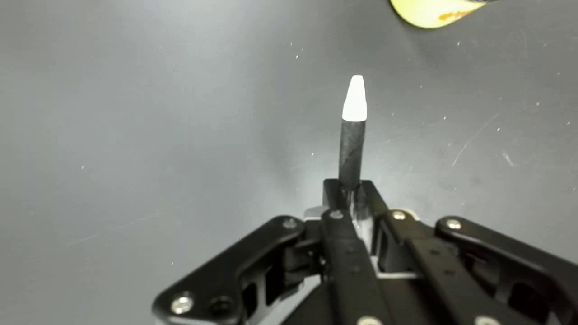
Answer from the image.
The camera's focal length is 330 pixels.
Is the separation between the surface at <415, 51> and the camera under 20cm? no
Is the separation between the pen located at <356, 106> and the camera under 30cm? yes
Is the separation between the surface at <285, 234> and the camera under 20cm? yes
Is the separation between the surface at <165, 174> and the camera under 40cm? yes
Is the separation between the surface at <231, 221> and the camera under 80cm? yes
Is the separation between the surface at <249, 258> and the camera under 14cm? yes
